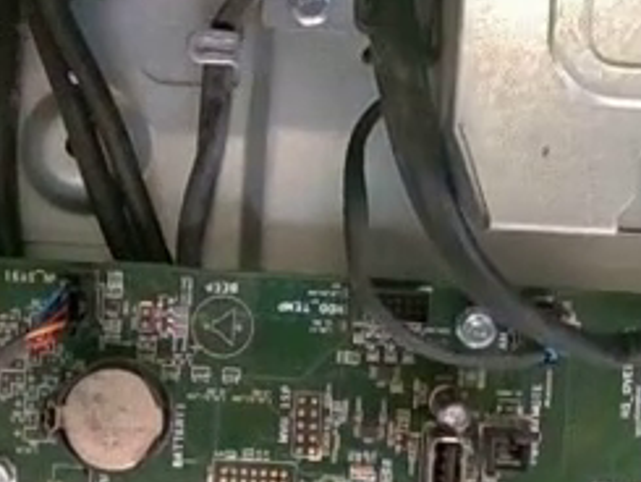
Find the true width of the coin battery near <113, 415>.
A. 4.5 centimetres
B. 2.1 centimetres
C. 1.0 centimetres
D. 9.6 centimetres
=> B.
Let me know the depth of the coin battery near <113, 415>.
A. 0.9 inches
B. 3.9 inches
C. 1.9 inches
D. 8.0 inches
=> D.
